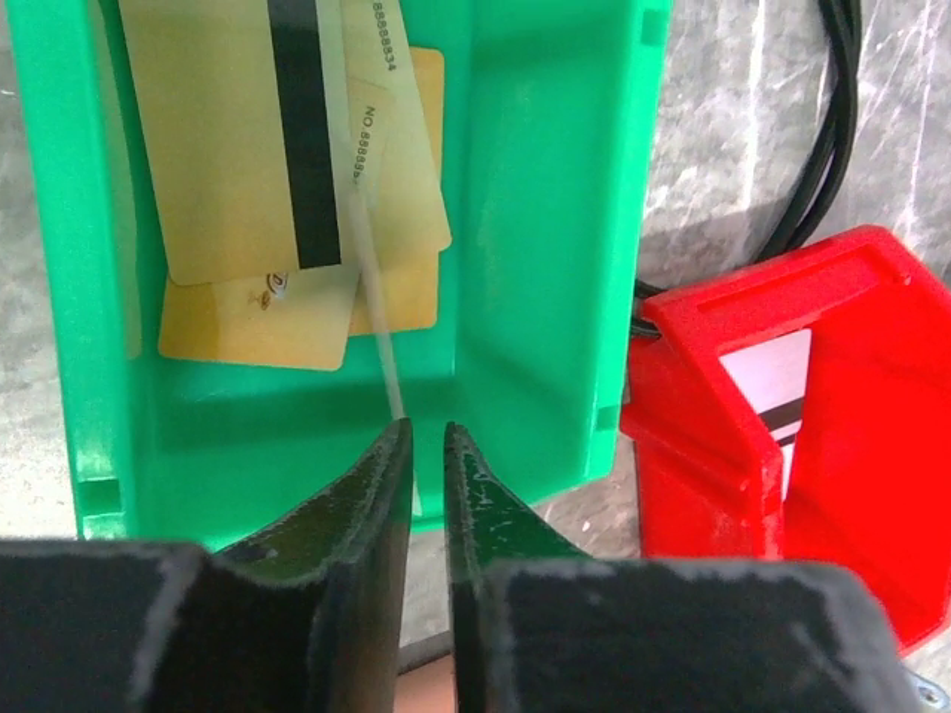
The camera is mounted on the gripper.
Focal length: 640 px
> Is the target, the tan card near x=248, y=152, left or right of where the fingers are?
left
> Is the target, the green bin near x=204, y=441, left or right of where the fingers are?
left
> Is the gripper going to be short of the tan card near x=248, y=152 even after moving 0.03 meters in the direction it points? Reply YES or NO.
YES
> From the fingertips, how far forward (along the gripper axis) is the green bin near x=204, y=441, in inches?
0.8
